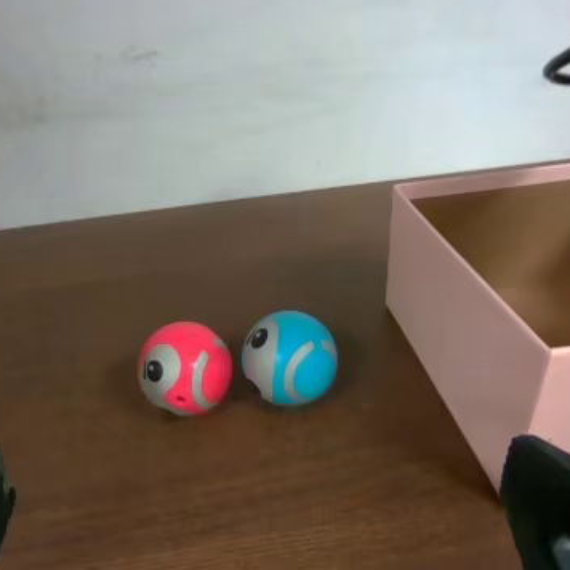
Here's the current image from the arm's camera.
**Question:** Checking alignment with the blue face ball at pixel (289,353): does the arm go left or right?
**Answer:** Right

**Question:** What forward advance puts the fingertips level with the blue face ball at pixel (289,353)? Round it.
**Answer:** 18 cm

